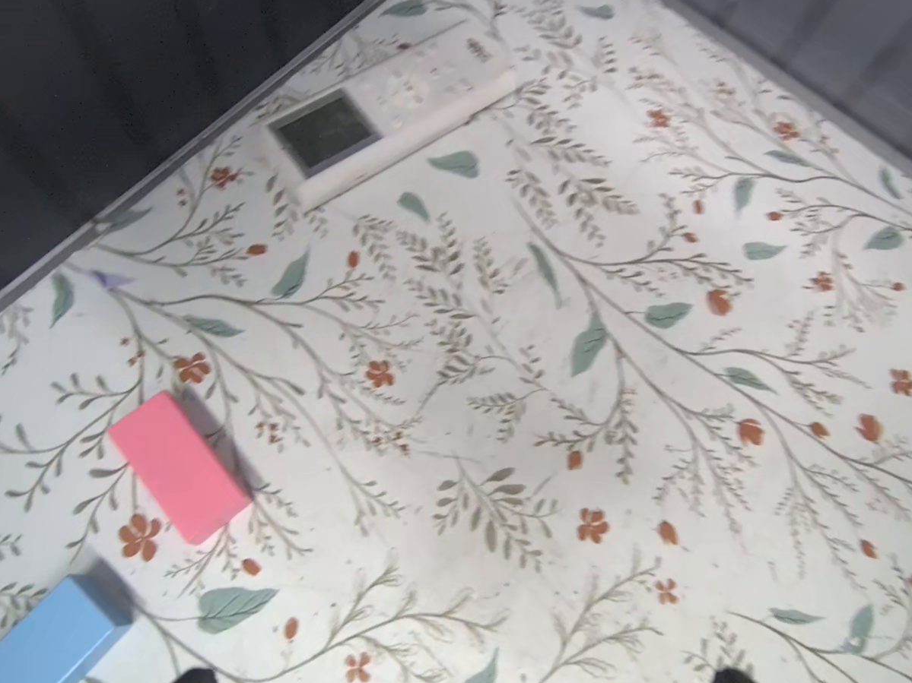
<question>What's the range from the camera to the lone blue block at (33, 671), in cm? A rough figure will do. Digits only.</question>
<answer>19</answer>
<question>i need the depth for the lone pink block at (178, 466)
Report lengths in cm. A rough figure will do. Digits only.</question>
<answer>22</answer>
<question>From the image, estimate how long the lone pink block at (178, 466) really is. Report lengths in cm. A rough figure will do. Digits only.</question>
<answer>6</answer>
